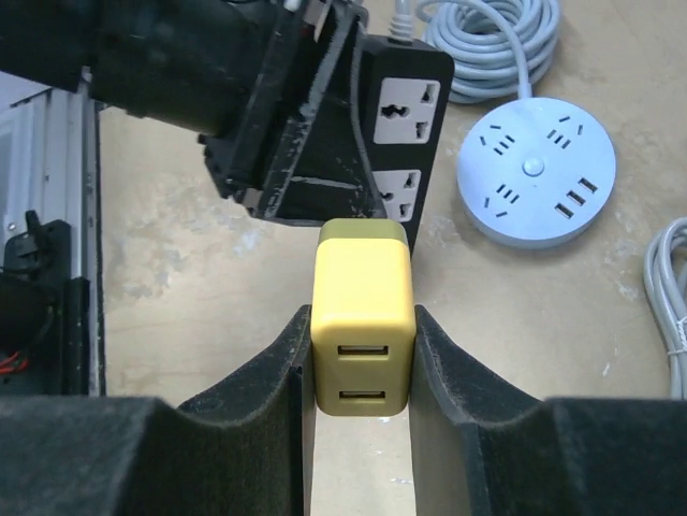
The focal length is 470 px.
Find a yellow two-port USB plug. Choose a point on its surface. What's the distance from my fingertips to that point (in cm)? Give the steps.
Where the fingertips would meet: at (364, 313), depth: about 15.0 cm
Yellow two-port USB plug: at (363, 313), depth: about 11.0 cm
Ahead = object depth - fingertip depth = 11.0 - 15.0 = -4.0 cm
Right of the fingertips: about 0.0 cm
Down from the fingertips: about -0.4 cm
Straight-line distance = sqrt(ahead^2 + right^2 + down^2) = sqrt((-4.0)^2 + 0.0^2 + (-0.4)^2) = 4.0 cm
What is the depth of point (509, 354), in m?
0.323
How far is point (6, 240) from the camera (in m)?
0.472
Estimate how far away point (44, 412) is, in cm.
3.4
